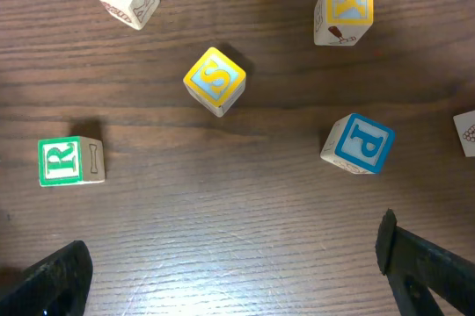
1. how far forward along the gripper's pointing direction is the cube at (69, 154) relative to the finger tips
3.6 in.
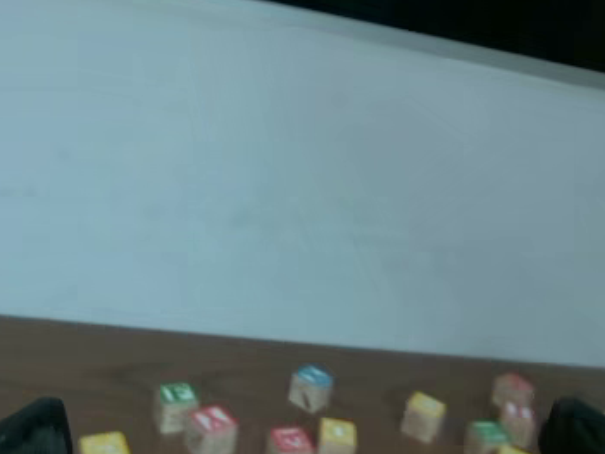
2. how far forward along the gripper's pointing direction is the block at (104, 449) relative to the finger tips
8.8 in.
